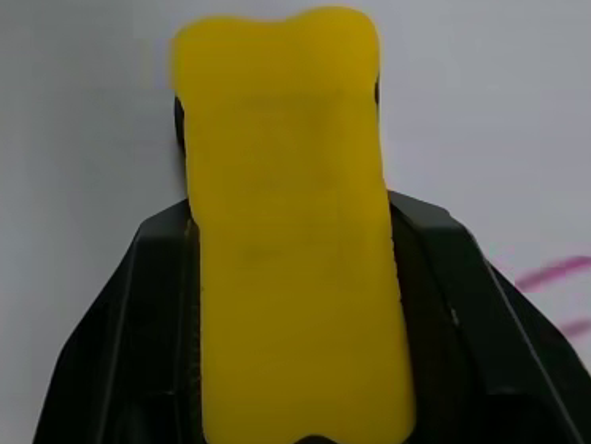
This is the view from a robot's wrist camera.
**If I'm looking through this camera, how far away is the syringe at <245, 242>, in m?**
No syringe visible.

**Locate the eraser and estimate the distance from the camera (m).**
<283, 183>, 0.090 m

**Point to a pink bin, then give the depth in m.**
Not in the image.

